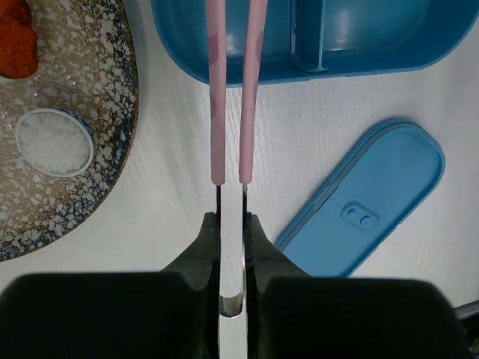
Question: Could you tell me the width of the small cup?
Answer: 43mm

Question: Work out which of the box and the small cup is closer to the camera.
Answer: the small cup

